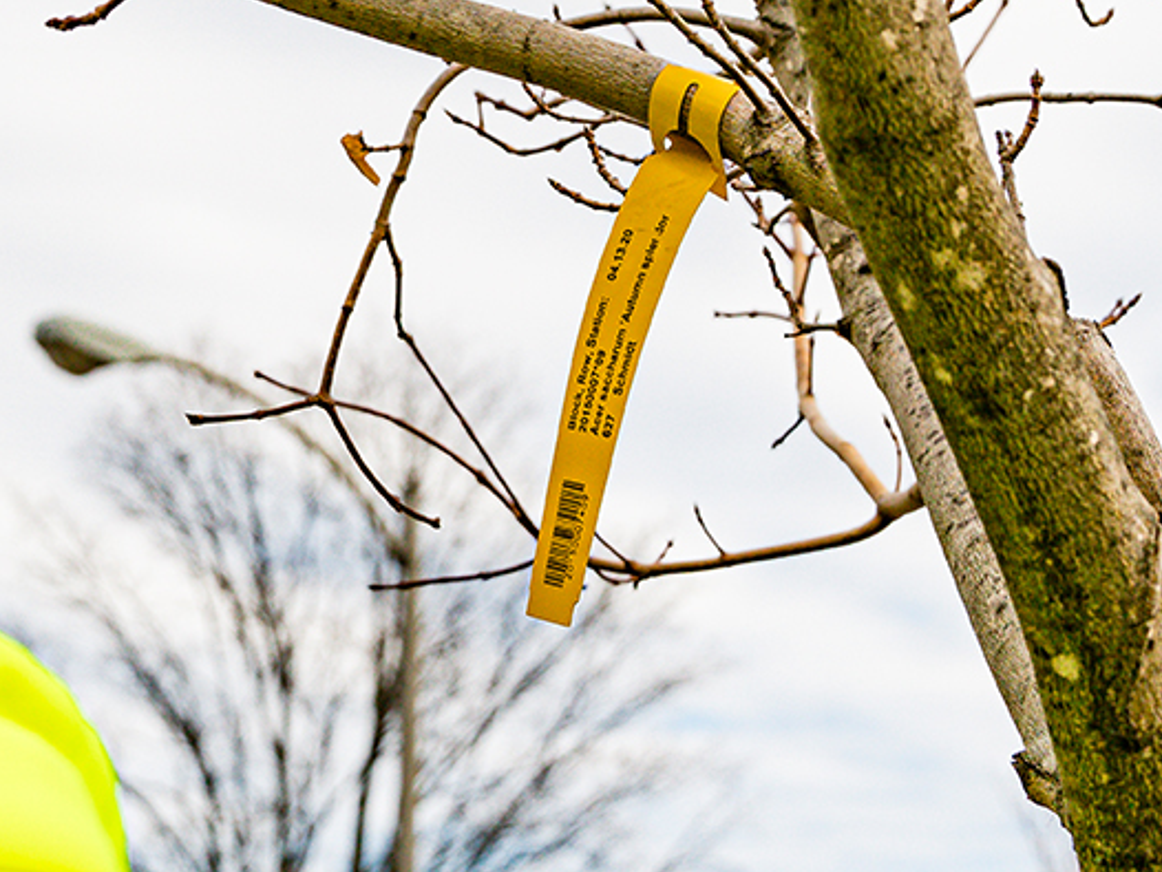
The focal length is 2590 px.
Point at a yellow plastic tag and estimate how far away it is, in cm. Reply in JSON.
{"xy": [626, 318], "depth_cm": 85.9}
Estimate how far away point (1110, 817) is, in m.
0.781
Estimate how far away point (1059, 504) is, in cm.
74.0
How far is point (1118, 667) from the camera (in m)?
0.757
